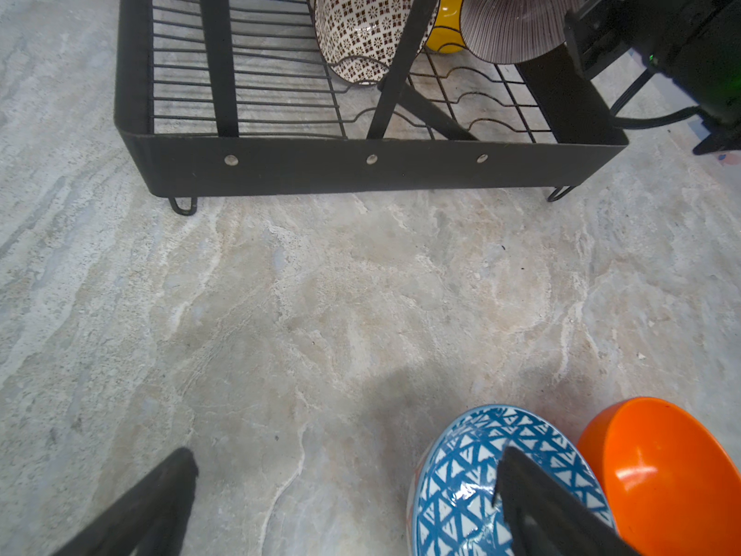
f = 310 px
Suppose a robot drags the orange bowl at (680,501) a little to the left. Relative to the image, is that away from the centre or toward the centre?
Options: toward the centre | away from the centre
toward the centre
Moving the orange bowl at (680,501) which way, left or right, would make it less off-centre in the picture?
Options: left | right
left
